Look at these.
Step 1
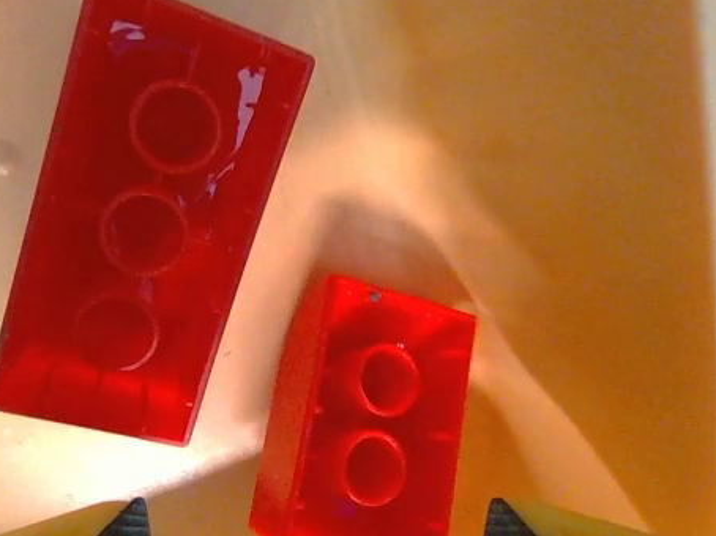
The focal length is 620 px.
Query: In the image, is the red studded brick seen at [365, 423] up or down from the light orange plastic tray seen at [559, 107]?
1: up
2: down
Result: 2
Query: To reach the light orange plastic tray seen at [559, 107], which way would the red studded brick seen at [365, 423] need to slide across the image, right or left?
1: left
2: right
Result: 2
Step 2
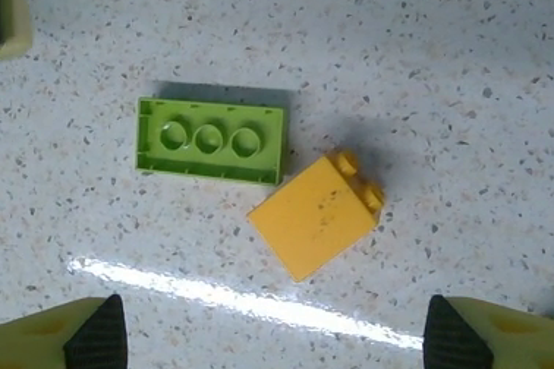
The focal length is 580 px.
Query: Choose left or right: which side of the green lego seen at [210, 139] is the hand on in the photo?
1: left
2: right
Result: 2
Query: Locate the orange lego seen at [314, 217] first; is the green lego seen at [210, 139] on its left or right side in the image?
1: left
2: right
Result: 1
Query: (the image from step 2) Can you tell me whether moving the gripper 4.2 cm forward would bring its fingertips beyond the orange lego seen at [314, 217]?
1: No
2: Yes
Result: 1
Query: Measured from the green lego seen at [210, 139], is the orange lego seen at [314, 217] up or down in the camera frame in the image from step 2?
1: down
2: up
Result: 1
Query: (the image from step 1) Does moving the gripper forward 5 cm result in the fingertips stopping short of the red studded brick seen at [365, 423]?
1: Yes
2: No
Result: 2
